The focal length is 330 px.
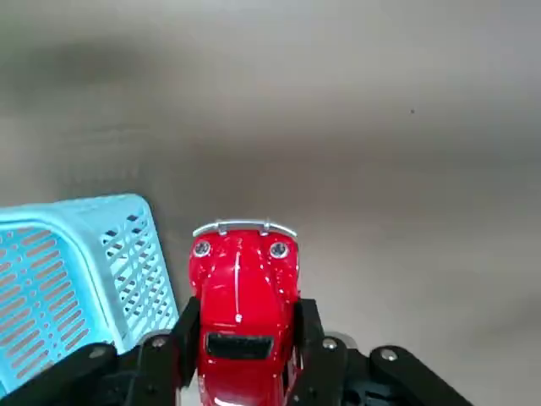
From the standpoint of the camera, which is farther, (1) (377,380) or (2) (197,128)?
(2) (197,128)

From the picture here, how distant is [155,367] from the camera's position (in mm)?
87

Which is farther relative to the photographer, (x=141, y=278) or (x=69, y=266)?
(x=69, y=266)

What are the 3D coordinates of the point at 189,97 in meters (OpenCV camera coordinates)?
(-0.111, -0.149, 0.443)

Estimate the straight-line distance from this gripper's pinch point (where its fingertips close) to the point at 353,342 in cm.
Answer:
42.3

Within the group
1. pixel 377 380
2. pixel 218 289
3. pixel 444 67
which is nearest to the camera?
pixel 377 380

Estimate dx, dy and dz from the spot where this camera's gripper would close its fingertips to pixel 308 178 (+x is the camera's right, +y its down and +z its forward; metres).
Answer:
(0.058, -0.090, 0.298)

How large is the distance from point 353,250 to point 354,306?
0.095 m

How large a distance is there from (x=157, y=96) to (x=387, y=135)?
0.313 meters

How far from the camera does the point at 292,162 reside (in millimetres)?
450

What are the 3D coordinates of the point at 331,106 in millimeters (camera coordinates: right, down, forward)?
(77, -130, 419)

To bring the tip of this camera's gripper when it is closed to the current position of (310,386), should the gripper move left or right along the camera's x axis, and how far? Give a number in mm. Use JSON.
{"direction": "right", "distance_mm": 18}

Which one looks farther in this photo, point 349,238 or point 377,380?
point 349,238

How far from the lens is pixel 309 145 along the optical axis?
1.440ft

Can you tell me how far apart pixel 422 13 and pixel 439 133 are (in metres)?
0.139

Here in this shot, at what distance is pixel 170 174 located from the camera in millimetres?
483

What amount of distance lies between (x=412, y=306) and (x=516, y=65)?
341 millimetres

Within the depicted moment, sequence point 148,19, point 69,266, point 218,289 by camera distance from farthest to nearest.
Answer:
point 69,266 → point 148,19 → point 218,289

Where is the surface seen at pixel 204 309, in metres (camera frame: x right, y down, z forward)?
(-0.026, 0.040, 0.126)

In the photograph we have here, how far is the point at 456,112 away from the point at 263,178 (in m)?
0.257

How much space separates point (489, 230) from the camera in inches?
17.23

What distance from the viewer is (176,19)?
41.4cm

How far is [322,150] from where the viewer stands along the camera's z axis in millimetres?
438

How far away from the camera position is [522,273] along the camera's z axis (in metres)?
0.450

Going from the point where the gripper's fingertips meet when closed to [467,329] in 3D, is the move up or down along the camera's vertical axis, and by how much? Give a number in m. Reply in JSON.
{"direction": "down", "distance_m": 0.133}

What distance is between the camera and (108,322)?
353 mm

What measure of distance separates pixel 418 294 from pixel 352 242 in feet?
0.419
